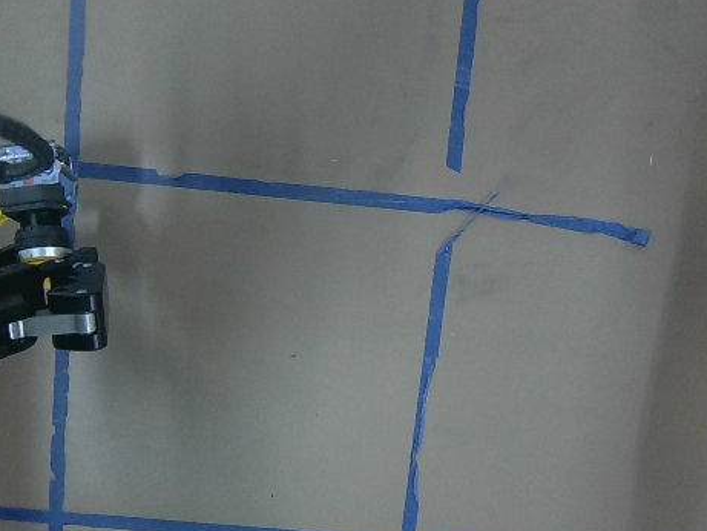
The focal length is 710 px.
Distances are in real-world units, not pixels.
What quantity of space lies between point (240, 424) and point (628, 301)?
0.893 ft

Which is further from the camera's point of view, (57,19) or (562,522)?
(562,522)

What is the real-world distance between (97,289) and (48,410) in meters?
0.161

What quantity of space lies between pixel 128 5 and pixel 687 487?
487 millimetres

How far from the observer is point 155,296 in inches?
18.49

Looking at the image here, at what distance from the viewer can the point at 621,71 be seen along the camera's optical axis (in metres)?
0.451

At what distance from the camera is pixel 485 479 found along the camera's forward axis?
1.577 ft

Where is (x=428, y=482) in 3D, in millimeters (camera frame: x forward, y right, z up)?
(481, 52, -149)

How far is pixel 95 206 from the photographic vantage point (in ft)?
1.523

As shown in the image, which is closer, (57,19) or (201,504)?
(57,19)

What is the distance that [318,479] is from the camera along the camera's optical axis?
0.482 metres

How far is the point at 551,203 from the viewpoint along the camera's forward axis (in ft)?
1.511

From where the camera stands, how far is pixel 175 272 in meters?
0.468

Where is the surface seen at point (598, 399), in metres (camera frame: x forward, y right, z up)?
(0.474, 0.167, -0.091)

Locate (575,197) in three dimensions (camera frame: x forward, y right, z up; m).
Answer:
(0.460, 0.144, 0.044)

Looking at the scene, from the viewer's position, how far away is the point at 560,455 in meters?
0.478

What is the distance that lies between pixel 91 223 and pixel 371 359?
0.661 feet

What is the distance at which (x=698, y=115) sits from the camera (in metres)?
0.454

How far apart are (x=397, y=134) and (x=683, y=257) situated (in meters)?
0.205

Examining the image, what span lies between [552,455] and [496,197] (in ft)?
0.593
